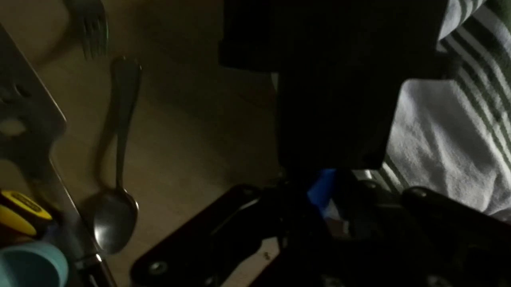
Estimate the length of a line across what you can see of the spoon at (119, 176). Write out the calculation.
Real size ≈ 20.0 cm
Opposite edges: (110, 253), (134, 60)
Size in the image = √((134 - 110)² + (253 - 60)²) = 194 px
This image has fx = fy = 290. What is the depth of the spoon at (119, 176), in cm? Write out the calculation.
Depth = focal length × real size / size in the image = 290 × 20.0 / 194 = 29.9 cm
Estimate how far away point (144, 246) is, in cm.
31.0
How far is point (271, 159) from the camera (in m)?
0.30
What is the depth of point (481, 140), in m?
0.27
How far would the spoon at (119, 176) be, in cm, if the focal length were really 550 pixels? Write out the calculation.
Depth = focal length × real size / size in the image = 550 × 20.0 / 194 = 56.7 cm
